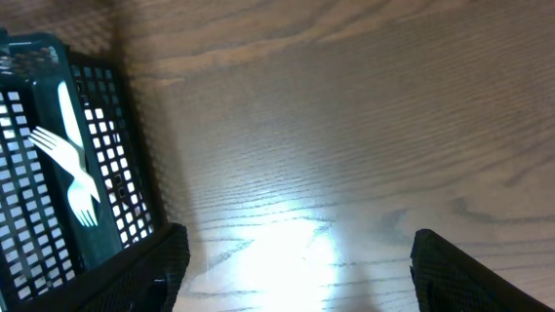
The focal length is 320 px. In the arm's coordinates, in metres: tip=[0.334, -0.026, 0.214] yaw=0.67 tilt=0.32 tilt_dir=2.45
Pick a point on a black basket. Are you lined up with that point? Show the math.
Black basket: pixel (52, 249)
Spot straight below the gripper: (314, 144)
Error right in the image ~ -0.270 m
Error up in the image ~ -0.109 m
Image right, in the arm's axes = (cos(yaw), sin(yaw)) = (cos(0.67), sin(0.67)) = (0.784, 0.621)
Image up, in the arm's axes = (-sin(yaw), cos(yaw)) = (-0.621, 0.784)
Move = error right * image right + error up * image up = -0.270 * (0.784, 0.621) + (-0.109) * (-0.621, 0.784) = (-0.144, -0.253) m
New position = tip + move = (0.334, -0.026) + (-0.144, -0.253) = (0.190, -0.279) m
Length of the move = sqrt((-0.144)**2 + (-0.253)**2) = 0.291 m
Lined up (within 0.02 m)? 0.291 >= 0.02, so no
